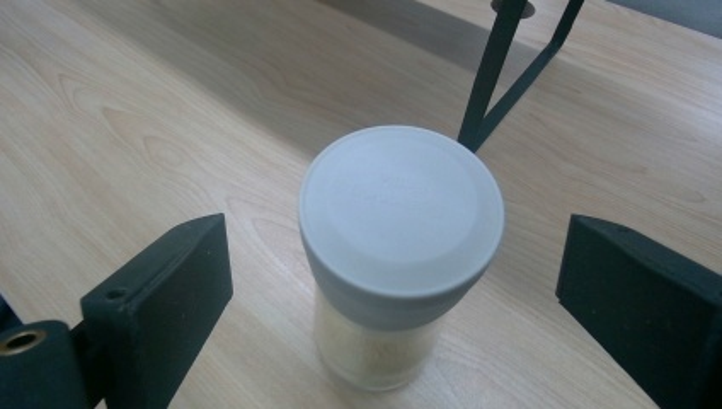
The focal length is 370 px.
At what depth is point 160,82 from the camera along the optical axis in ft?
1.551

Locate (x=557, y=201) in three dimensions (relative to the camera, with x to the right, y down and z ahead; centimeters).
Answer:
(20.6, -0.3, 38.6)

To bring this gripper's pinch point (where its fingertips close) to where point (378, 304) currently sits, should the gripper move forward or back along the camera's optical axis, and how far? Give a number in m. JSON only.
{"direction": "forward", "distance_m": 0.051}

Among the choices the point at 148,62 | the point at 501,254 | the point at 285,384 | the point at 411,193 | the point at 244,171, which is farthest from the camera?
the point at 148,62

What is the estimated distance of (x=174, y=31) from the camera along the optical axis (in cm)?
53.9

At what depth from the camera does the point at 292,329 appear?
30.2 cm

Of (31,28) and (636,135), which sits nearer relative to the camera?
(636,135)

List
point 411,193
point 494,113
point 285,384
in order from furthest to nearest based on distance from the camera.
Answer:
1. point 494,113
2. point 285,384
3. point 411,193

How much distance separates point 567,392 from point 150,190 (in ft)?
1.366

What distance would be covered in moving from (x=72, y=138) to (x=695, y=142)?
2.396 feet

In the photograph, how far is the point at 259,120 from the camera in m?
0.441

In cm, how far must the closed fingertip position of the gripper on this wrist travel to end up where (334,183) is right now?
7.6

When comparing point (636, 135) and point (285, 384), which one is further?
point (636, 135)

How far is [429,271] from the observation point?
16.1 cm

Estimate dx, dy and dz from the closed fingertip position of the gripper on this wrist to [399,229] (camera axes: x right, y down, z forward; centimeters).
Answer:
(0.9, 0.5, 5.9)

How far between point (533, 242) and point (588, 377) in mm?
121

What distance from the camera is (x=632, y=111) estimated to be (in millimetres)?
475

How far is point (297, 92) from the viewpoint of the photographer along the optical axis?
18.55 inches

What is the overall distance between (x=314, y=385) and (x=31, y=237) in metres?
0.296

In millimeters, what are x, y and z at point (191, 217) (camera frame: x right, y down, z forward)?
(-164, 13, 360)

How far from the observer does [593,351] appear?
11.77 inches

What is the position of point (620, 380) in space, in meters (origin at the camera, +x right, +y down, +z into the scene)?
(0.202, 0.137, 0.286)

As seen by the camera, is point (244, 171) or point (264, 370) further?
point (244, 171)

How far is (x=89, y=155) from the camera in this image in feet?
1.308

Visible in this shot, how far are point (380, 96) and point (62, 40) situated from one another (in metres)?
0.456

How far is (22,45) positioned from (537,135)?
691 mm

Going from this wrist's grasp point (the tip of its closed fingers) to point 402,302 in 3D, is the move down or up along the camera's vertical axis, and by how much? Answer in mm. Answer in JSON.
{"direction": "down", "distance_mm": 36}
